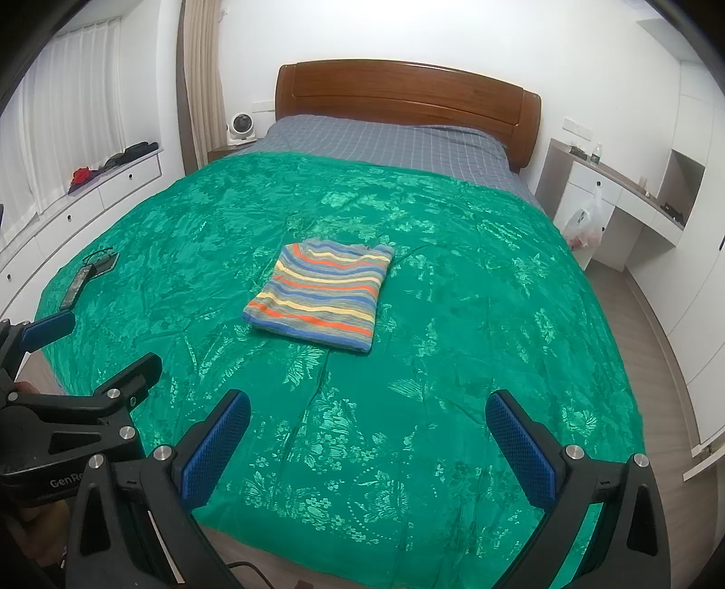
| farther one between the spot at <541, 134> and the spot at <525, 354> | spot at <541, 134> |
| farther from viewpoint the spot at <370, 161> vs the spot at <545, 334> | spot at <370, 161> |
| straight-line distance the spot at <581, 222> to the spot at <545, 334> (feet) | 4.4 |
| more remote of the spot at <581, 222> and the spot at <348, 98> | spot at <348, 98> |
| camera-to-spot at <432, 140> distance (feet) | 4.3 |
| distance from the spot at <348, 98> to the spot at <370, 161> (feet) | 2.5 |
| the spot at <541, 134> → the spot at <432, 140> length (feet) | 2.9 |
